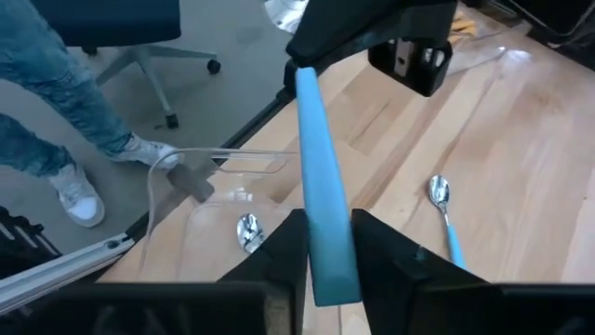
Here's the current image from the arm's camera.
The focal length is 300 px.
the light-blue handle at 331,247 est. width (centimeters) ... 1.4
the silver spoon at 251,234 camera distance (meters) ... 0.342
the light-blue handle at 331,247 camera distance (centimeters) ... 9.0
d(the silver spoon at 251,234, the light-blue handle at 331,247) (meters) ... 0.265
